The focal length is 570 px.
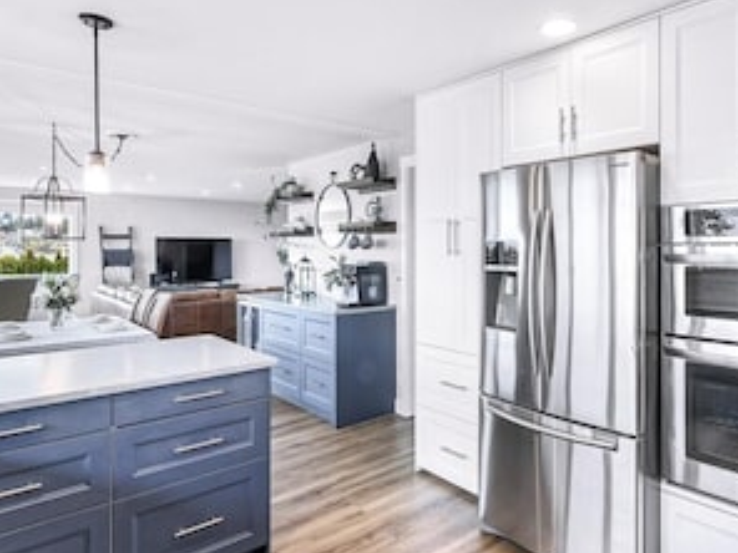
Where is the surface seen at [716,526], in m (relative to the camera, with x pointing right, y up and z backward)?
(1.28, -0.90, -1.98)

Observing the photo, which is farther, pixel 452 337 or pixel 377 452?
pixel 377 452

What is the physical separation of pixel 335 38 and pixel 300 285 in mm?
4031

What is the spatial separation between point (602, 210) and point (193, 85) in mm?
2581

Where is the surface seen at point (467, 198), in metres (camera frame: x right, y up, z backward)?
(0.57, 0.44, -3.01)

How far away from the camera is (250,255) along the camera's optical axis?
36.6 ft

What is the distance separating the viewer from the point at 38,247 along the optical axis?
10.3m

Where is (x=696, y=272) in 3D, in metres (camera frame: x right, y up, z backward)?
(1.23, 0.01, -1.94)

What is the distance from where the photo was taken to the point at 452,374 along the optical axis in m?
3.25

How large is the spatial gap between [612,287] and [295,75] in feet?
6.96

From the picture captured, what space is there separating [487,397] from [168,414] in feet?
4.43

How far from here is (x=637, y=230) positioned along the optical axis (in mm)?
2006

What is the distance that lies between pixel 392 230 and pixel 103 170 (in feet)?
8.64

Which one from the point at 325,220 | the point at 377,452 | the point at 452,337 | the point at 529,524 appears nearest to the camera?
the point at 529,524

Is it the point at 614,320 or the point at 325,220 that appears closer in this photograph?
the point at 614,320

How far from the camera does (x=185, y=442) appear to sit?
2.46 m

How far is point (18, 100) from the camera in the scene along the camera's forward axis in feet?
13.6

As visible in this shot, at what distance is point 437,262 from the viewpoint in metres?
3.28

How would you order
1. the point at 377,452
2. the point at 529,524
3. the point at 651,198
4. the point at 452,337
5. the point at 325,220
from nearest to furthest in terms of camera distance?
the point at 651,198, the point at 529,524, the point at 452,337, the point at 377,452, the point at 325,220

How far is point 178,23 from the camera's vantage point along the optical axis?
8.35 ft

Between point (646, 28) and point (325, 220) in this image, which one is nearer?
point (646, 28)

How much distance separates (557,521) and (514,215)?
51.8 inches

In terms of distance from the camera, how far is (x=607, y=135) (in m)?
2.24
